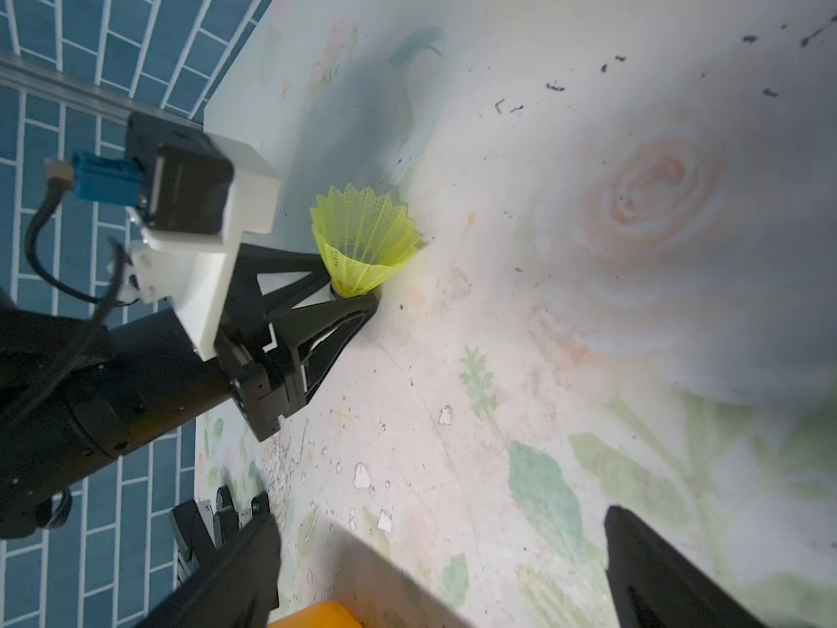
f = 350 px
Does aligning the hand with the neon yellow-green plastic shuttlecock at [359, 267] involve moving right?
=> no
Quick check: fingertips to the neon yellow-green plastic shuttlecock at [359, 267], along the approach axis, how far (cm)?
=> 14.1 centimetres
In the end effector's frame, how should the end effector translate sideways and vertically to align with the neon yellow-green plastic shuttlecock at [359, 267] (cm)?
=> left 4.5 centimetres / up 2.2 centimetres
